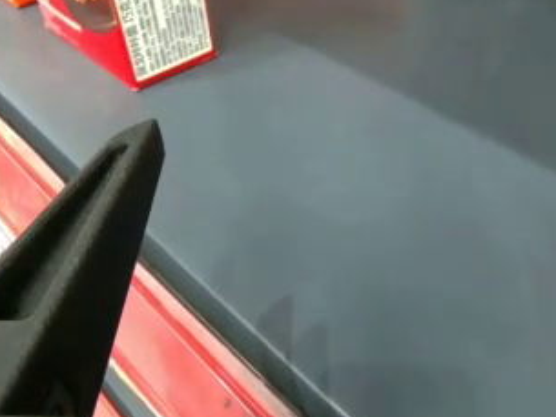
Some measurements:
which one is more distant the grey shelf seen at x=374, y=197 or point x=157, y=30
point x=157, y=30
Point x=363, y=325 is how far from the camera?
8.0 inches
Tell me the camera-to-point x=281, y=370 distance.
7.7 inches
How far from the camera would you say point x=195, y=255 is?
9.1 inches
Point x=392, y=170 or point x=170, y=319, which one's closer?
point x=170, y=319
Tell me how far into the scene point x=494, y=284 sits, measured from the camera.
8.3 inches
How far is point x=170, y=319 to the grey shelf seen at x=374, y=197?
3.6 inches
